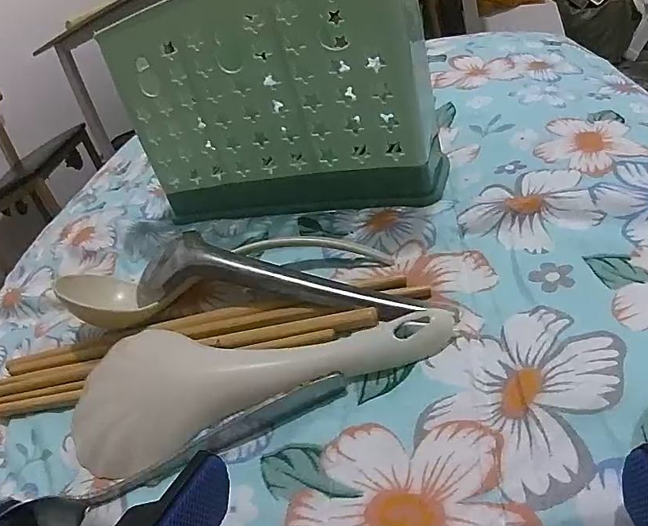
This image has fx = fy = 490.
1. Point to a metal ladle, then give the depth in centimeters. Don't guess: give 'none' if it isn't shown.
270,277, 20.7 cm
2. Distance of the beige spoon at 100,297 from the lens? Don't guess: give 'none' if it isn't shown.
23.2 cm
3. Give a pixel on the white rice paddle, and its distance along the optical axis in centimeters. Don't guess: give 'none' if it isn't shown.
238,376, 17.7 cm
